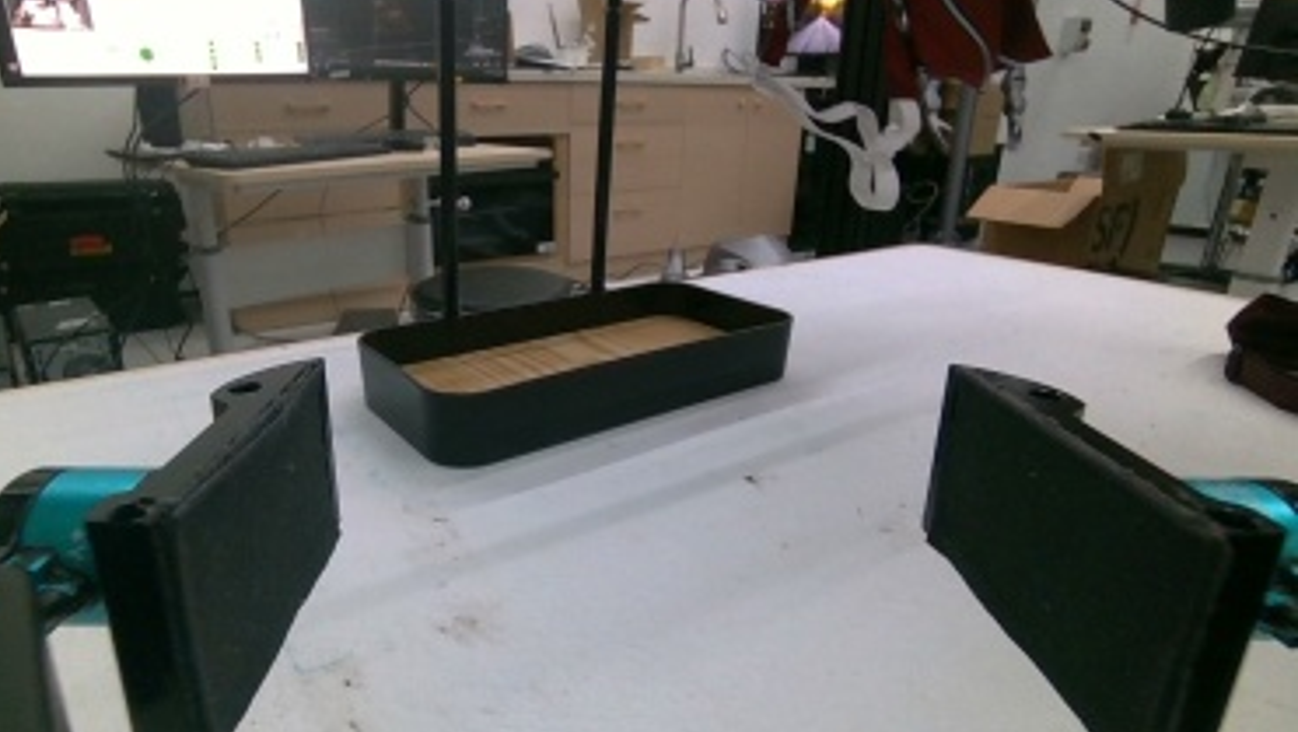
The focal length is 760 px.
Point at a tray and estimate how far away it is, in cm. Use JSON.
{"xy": [645, 362], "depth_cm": 32.2}
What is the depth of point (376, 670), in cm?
18.8
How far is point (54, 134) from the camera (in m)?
2.532
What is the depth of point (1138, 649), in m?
0.064
